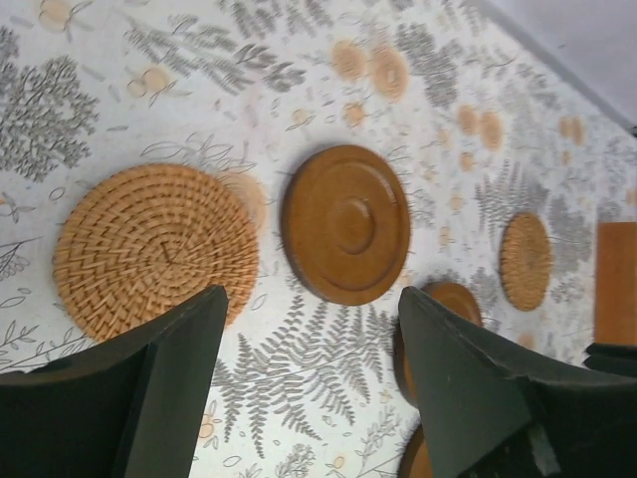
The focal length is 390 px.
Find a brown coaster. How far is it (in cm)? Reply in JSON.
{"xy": [345, 231], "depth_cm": 26.4}
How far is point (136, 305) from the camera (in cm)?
18.8
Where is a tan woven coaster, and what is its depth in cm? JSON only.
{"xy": [160, 233], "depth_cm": 19.4}
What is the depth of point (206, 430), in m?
0.21
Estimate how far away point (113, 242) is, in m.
0.18
